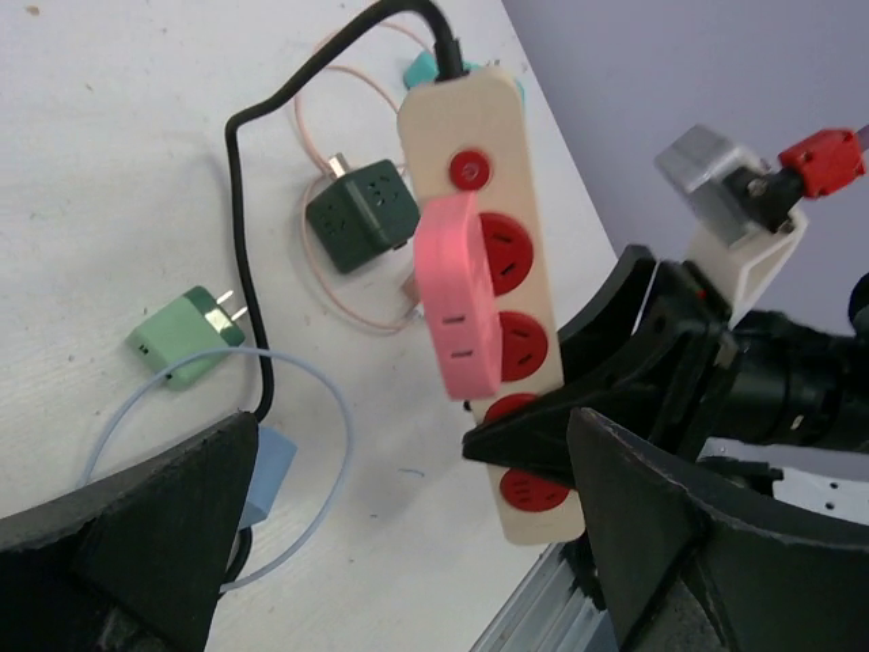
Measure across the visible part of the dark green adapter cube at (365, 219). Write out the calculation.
Actual size ≈ 5.6 cm
Endpoints: (342, 177), (384, 251)
Apparent size = √((384 - 342)² + (251 - 177)²) = 85 px
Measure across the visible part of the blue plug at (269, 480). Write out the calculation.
Actual size ≈ 4.6 cm
Endpoints: (261, 521), (279, 433)
Apparent size = √((279 - 261)² + (521 - 433)²) = 90 px
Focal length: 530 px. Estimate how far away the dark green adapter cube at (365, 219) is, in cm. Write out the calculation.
Depth = focal length · actual size / apparent size = 530 · 5.6 / 85 = 34.9 cm
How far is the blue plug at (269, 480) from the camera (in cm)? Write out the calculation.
Depth = focal length · actual size / apparent size = 530 · 4.6 / 90 = 27.1 cm
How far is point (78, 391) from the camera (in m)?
0.266
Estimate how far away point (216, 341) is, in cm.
29.2
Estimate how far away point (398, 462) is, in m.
0.385
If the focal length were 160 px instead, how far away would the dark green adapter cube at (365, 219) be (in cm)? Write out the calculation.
Depth = focal length · actual size / apparent size = 160 · 5.6 / 85 = 10.5 cm
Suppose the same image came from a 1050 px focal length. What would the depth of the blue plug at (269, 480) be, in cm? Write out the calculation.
Depth = focal length · actual size / apparent size = 1050 · 4.6 / 90 = 53.7 cm
